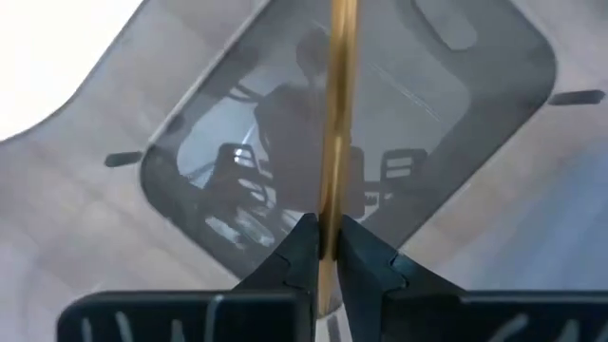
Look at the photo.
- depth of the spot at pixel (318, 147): 14.3 cm
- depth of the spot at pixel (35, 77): 14.2 cm
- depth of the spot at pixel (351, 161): 14.3 cm
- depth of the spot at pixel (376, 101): 13.8 cm
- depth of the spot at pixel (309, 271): 6.6 cm
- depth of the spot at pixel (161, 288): 15.7 cm
